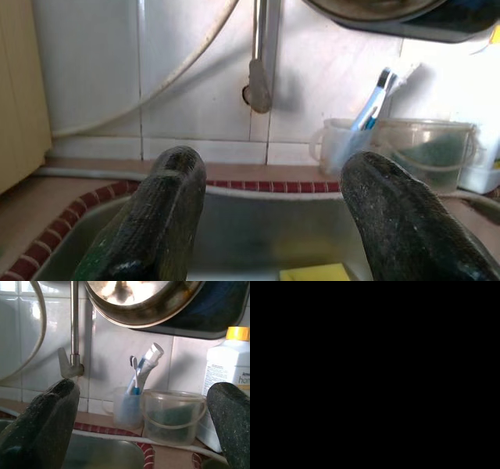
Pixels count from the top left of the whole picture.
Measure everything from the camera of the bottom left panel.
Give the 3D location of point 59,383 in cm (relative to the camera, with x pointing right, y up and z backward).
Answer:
(-3.0, -0.4, -9.0)

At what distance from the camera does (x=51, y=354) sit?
0.492 metres

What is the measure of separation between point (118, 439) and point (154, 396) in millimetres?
115

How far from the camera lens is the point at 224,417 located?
85 millimetres

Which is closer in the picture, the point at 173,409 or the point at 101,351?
the point at 173,409

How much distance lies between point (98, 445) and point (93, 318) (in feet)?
0.924

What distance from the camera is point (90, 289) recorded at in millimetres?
393

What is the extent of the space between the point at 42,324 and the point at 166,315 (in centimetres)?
24.8

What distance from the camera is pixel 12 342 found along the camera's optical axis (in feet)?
1.662

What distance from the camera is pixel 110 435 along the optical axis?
39.5cm

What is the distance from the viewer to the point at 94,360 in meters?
0.474

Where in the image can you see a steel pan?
(140, 291)

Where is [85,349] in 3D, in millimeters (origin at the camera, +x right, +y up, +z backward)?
(-93, 61, -473)

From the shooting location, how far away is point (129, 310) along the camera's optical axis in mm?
372

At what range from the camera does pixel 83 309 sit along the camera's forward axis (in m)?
0.457

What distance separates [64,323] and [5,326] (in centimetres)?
16.3

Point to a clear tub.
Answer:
[172,417]

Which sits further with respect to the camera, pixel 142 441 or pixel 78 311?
pixel 78 311

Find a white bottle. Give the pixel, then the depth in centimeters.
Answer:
[236, 362], 32.2 centimeters
